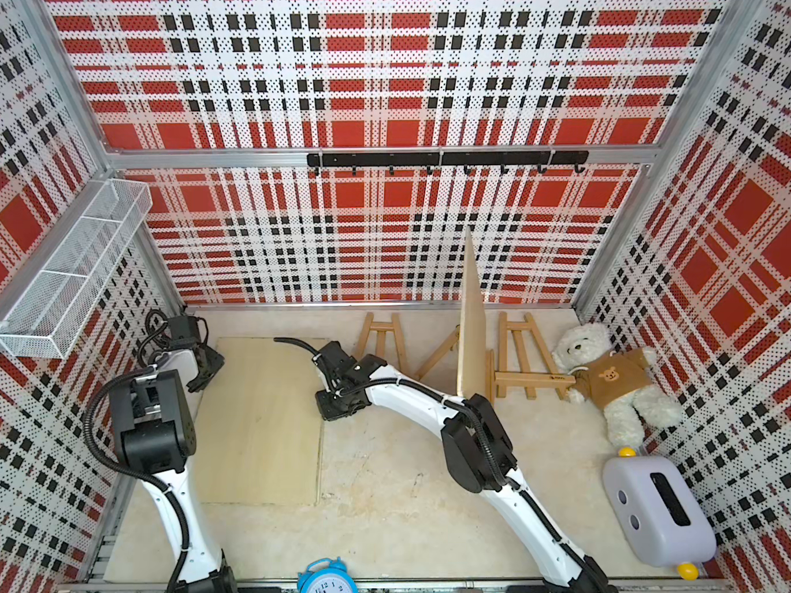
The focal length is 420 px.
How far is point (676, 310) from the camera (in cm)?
89.7
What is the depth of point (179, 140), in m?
0.894
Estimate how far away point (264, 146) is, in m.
0.905
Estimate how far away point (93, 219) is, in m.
0.810
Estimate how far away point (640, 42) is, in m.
0.771
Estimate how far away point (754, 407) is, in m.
0.722
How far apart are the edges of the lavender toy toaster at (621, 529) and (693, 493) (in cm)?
14.3
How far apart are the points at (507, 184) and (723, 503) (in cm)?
77.7
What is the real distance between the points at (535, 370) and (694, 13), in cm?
74.8
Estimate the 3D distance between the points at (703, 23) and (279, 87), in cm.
77.2
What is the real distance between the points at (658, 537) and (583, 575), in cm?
19.9
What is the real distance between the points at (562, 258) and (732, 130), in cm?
43.7
